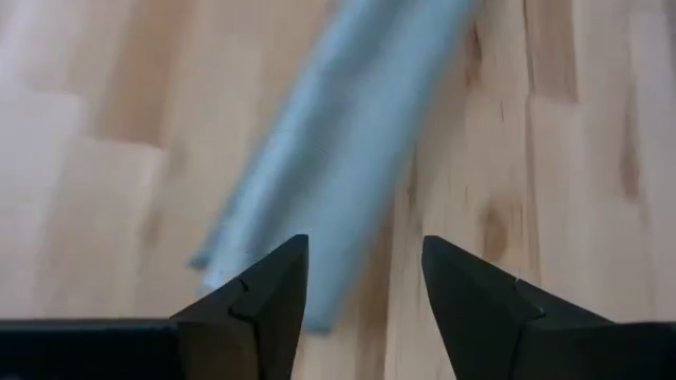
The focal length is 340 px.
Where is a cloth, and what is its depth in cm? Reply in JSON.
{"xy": [327, 158], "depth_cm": 19.4}
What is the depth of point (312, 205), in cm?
18.7
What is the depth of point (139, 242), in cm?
16.9
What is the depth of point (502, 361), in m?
0.065
